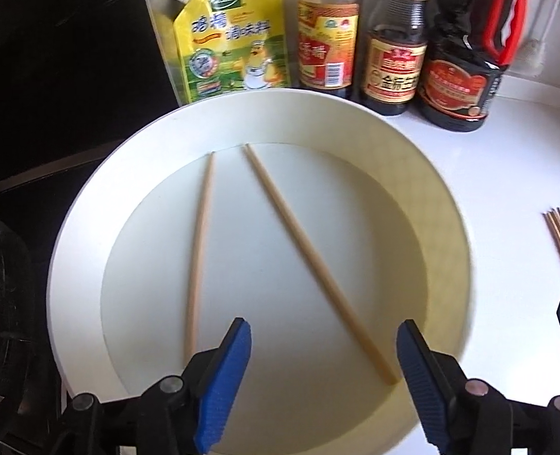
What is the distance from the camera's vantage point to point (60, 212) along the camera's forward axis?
1.027 feet

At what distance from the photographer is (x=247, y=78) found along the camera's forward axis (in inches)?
13.23

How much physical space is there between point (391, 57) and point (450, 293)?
9.46 inches

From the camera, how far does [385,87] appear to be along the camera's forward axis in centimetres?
30.9

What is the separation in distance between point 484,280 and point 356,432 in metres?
0.169

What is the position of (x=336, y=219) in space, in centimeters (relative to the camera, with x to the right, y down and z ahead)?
(4.4, -0.6, 24.5)

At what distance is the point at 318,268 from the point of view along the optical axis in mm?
223

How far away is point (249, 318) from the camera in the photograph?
211mm

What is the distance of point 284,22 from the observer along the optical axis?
29.8cm

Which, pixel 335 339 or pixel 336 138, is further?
pixel 336 138

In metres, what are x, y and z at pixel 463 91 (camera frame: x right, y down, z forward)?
(0.190, -0.151, 0.276)

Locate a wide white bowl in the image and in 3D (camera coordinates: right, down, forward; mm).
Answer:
(83, 229), at (-158, -1, 218)

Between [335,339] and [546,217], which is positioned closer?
[335,339]

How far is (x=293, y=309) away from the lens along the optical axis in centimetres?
21.1

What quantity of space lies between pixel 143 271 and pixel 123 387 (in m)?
0.093

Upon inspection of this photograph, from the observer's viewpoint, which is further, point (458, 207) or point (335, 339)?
point (335, 339)

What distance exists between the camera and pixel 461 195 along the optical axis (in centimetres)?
27.8

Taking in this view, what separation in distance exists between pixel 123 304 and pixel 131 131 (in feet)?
0.698
